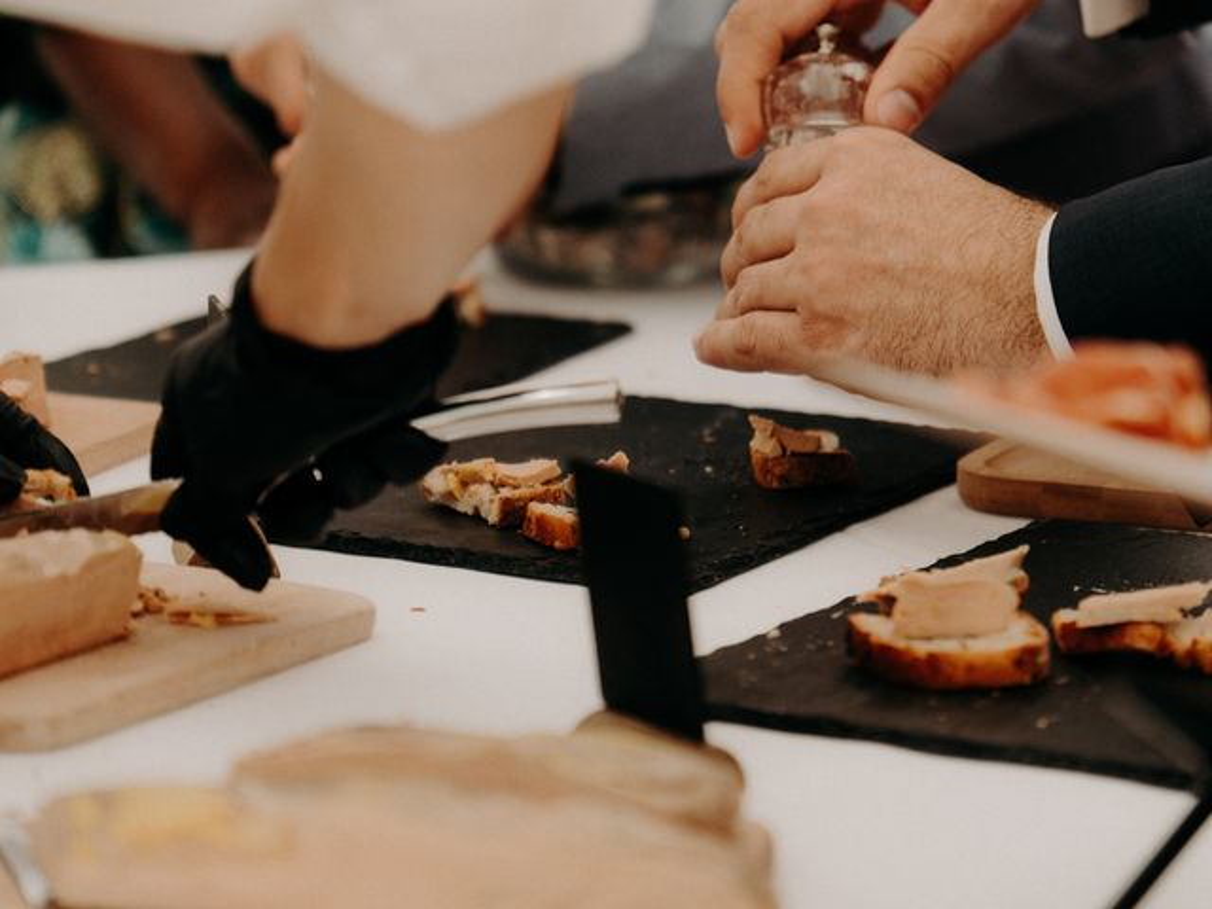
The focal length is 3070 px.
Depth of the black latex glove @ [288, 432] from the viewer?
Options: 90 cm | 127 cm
127 cm
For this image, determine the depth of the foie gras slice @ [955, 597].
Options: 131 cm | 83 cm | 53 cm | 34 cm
131 cm
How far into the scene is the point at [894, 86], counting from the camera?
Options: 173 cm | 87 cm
173 cm
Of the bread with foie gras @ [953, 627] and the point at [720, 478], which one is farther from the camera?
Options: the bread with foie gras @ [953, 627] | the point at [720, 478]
the point at [720, 478]
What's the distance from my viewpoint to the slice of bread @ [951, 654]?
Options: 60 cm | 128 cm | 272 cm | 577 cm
128 cm
